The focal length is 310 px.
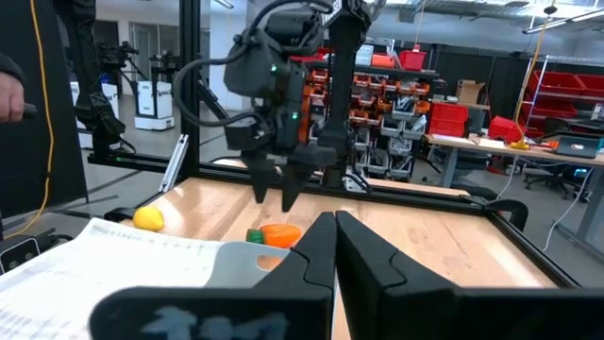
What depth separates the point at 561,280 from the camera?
47.1 cm

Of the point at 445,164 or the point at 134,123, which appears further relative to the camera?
the point at 134,123

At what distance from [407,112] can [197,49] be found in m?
1.752

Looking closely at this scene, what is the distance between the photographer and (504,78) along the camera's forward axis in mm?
3860

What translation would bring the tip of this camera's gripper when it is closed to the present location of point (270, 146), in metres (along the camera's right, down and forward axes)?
(-0.057, -0.052, 0.317)

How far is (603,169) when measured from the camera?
2.425 meters

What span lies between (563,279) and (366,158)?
188.8cm

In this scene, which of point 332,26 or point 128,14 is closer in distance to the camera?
point 332,26

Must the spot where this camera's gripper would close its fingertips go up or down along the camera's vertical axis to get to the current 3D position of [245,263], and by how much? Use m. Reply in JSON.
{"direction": "down", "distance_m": 0.091}

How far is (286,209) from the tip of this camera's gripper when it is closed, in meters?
0.333

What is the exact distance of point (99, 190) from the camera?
2.510 m

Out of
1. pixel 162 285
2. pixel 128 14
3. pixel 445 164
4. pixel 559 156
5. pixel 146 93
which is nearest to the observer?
pixel 162 285

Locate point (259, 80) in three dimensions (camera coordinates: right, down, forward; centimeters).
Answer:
(-5.2, -10.6, 35.6)

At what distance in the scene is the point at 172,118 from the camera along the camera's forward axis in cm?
408.1

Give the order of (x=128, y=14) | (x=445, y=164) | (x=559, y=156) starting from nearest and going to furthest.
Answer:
(x=559, y=156), (x=445, y=164), (x=128, y=14)

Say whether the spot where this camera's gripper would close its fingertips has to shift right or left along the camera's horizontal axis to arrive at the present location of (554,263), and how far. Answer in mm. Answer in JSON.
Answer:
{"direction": "right", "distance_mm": 415}

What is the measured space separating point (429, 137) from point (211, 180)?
1.865 meters

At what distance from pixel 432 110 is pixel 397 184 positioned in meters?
1.686

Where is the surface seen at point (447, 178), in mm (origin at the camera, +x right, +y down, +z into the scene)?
(1266, 70, 2660)

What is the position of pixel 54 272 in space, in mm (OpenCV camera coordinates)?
(-293, 119, 354)

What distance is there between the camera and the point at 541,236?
8.299 ft

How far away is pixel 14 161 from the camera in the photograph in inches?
74.95

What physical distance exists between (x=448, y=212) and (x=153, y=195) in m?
0.668

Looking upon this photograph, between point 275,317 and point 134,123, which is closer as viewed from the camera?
point 275,317

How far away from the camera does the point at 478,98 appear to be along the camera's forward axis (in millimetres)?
3797

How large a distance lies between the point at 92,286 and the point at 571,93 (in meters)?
4.879

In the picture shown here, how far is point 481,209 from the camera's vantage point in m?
0.714
